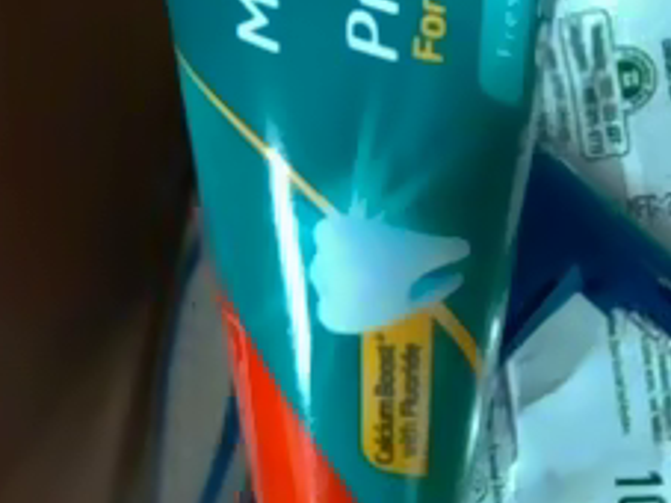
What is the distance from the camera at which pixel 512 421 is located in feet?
0.349

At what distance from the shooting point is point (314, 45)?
0.061m

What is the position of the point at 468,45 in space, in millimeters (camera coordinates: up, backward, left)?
(13, -61, -8)

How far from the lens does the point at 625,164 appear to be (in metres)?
0.098

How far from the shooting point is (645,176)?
9.8 cm

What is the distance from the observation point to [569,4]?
0.319 ft

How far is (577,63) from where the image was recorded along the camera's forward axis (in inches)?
3.86

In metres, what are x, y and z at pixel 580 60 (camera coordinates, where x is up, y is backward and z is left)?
(0.019, -0.098, -0.025)

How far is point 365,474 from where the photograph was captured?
67 millimetres

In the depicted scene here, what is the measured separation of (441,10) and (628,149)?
44 millimetres

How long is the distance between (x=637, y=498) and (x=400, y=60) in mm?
64

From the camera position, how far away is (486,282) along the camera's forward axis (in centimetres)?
6.6
